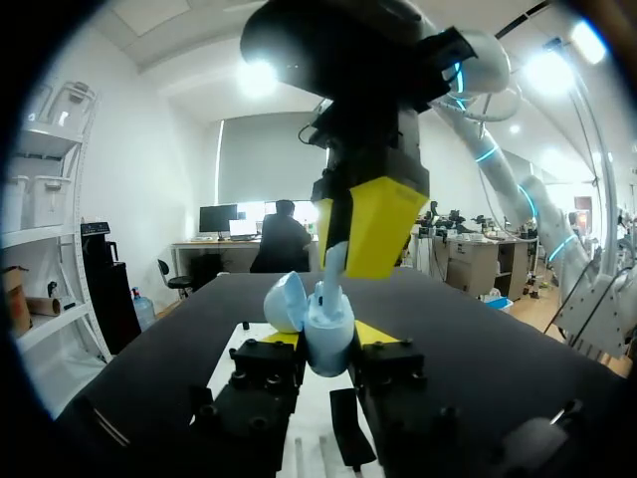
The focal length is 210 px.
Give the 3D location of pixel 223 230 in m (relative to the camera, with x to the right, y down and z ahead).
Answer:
(-1.237, -0.155, 2.265)

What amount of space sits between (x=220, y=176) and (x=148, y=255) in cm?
147.9

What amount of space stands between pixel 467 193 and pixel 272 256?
9.616 feet

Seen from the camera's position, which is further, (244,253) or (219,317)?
(244,253)

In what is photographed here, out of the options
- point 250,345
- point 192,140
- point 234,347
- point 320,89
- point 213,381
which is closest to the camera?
point 250,345

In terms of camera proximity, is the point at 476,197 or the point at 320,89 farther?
the point at 476,197

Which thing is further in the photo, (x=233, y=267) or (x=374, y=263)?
(x=233, y=267)

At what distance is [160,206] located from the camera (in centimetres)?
168.0

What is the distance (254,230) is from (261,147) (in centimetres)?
120.7

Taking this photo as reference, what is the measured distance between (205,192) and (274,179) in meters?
1.02

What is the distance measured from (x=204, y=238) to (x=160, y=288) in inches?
30.25

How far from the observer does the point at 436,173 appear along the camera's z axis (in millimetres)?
2630

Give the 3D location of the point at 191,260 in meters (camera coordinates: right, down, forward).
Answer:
(-1.728, 0.213, 2.250)

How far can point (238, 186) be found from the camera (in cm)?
254.8

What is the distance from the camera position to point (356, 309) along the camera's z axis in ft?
1.29

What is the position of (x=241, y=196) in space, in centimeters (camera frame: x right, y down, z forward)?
(-114.6, -62.2, 256.4)

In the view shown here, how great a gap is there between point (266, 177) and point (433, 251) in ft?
7.28

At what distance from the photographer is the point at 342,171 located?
0.10m

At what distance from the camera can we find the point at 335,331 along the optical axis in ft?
0.28

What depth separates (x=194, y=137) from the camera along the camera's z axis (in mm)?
2150

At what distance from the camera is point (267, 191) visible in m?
2.59

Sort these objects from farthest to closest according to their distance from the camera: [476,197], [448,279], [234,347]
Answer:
[476,197], [448,279], [234,347]

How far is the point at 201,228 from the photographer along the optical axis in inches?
88.69
